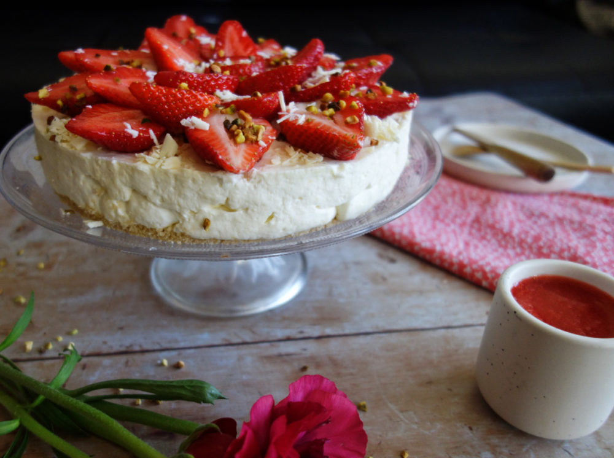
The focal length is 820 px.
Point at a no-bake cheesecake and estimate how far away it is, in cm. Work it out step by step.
Location: (222, 135)
Opposite edges: (35, 132), (406, 139)
Span in the image = √((406 − 35)² + (139 − 132)²) = 371 px
True span ≈ 20.8 cm
Depth = focal length × true span / span in the image = 820 × 20.8 / 371 = 46.0 cm
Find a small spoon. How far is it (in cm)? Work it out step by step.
Location: (512, 158)
Opposite edges: (454, 128), (553, 176)
Span in the image = √((553 − 454)² + (176 − 128)²) = 110 px
True span ≈ 8.7 cm
Depth = focal length × true span / span in the image = 820 × 8.7 / 110 = 64.9 cm
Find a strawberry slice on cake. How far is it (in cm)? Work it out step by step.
Location: (116, 128)
Opposite edges: (69, 120), (161, 135)
Span in the image = √((161 − 69)² + (135 − 120)²) = 93 px
True span ≈ 5.1 cm
Depth = focal length × true span / span in the image = 820 × 5.1 / 93 = 45.0 cm
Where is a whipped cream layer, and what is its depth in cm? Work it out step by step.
Location: (216, 191)
Opposite edges: (47, 178), (394, 185)
Span in the image = √((394 − 47)² + (185 − 178)²) = 347 px
True span ≈ 19.2 cm
Depth = focal length × true span / span in the image = 820 × 19.2 / 347 = 45.4 cm
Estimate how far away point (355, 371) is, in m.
0.462
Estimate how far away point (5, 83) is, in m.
0.889
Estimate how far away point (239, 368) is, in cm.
46.2
